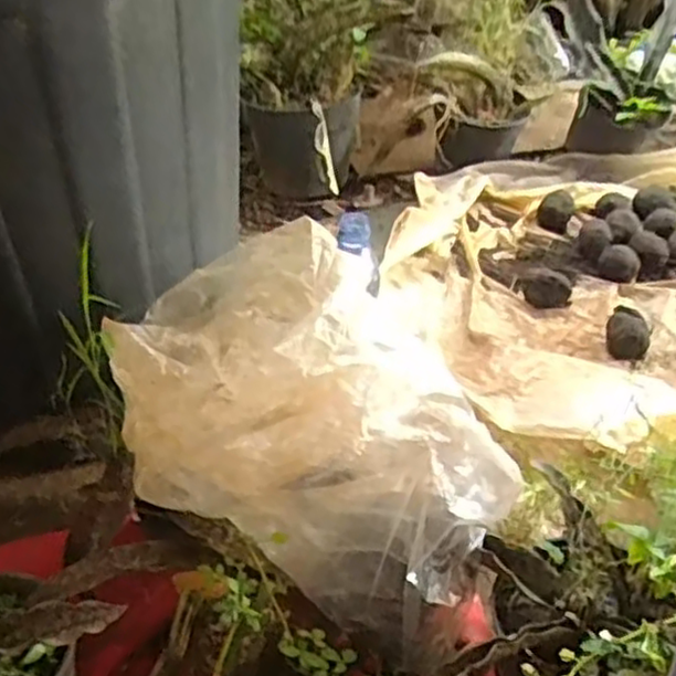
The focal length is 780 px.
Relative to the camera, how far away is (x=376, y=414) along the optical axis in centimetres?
54.7

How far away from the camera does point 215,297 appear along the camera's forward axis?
2.386 ft

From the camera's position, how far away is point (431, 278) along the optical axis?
112.1cm

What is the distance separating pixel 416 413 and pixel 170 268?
0.296 m

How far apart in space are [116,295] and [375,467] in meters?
0.294

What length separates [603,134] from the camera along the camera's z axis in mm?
1391

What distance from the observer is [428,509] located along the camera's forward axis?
23.94 inches

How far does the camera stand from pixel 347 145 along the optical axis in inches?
50.71

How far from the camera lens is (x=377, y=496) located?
1.950ft

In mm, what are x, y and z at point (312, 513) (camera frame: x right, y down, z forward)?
(-21, 141, 596)

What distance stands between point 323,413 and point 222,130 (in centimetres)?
31.9

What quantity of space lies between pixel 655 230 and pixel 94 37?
85.6 cm

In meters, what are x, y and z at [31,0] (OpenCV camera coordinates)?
(-0.197, -0.207, 0.541)

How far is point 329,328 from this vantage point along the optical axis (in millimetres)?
543

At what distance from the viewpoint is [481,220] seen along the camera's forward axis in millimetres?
1231

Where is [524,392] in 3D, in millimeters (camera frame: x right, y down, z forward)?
(207, 69, 882)
